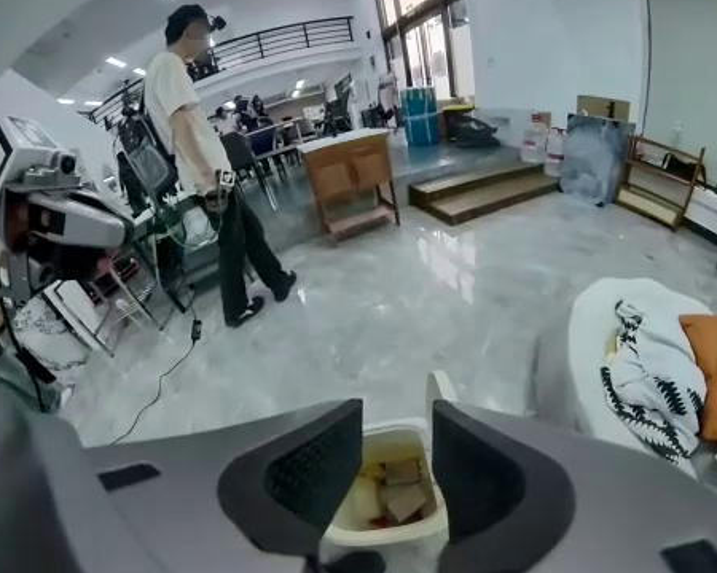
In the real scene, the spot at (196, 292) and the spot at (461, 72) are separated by 5.12 m, point to point.
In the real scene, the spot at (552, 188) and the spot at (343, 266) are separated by 2.23 m, point to point.
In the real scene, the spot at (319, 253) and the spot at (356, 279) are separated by 0.54 m, point to point.
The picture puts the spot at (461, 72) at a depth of 3.22 m.
